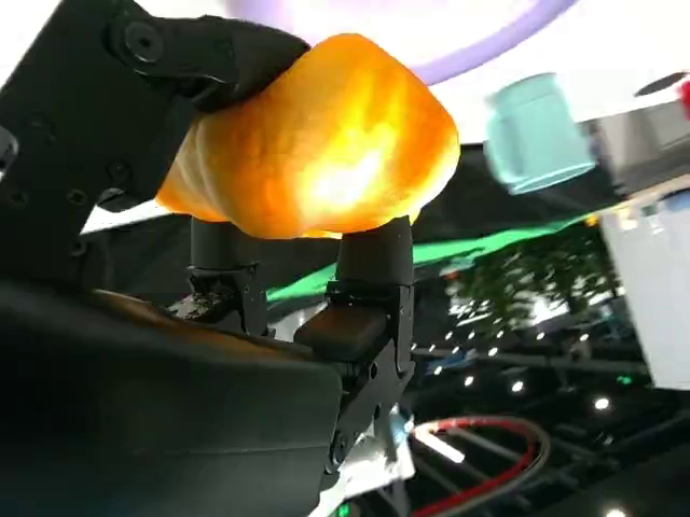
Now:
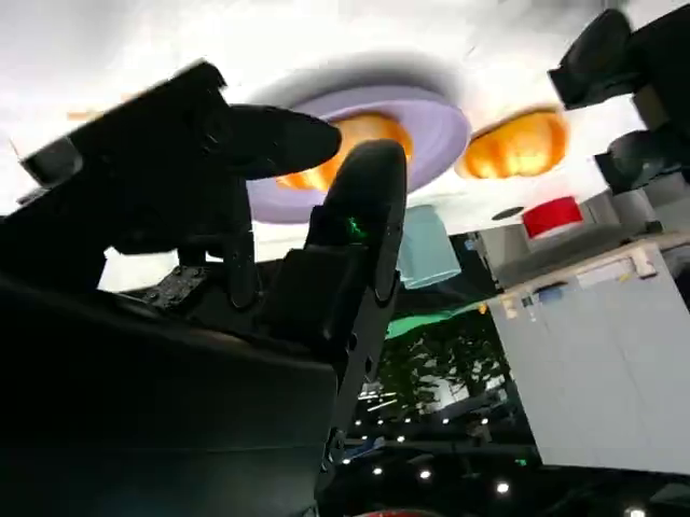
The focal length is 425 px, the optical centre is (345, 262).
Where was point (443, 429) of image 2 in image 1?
[538, 344]
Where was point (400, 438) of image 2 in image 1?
[492, 351]
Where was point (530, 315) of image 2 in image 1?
[652, 226]
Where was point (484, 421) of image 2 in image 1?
[583, 337]
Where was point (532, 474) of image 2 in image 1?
[636, 392]
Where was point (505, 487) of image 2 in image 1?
[604, 402]
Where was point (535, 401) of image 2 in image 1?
[651, 320]
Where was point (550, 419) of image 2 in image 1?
[669, 340]
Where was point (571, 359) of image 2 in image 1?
out of view
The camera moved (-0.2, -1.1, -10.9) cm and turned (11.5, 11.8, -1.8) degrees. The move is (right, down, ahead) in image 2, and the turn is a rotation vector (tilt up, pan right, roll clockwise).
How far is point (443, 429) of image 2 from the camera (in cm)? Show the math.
In image 1: (538, 344)
Lens distortion: small
With the camera's turn undone = (538, 344) rotated by (-11.5, -11.8, 1.8) degrees = (444, 433)
Parallax in y = 433 - 429 = 4 px, too small to triangulate
Depth by eye ≈ 465.6 cm
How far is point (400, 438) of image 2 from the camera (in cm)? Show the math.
In image 1: (492, 351)
Lens distortion: small
With the camera's turn undone = (492, 351) rotated by (-11.5, -11.8, 1.8) degrees = (401, 442)
Parallax in y = 442 - 438 = 4 px, too small to triangulate
Depth by eye ≈ 487.1 cm
